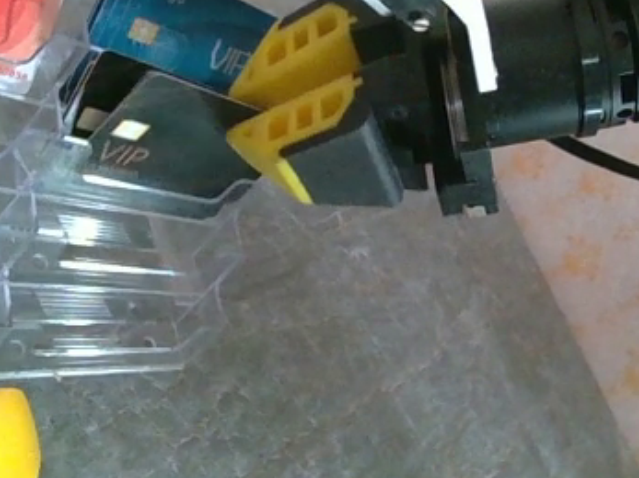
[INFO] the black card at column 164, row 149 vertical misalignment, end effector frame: 4.9 centimetres down
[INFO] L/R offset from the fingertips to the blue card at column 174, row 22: 8.9 centimetres to the left
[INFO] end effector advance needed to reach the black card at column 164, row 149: 18.1 centimetres
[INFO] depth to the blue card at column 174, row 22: 27.8 centimetres
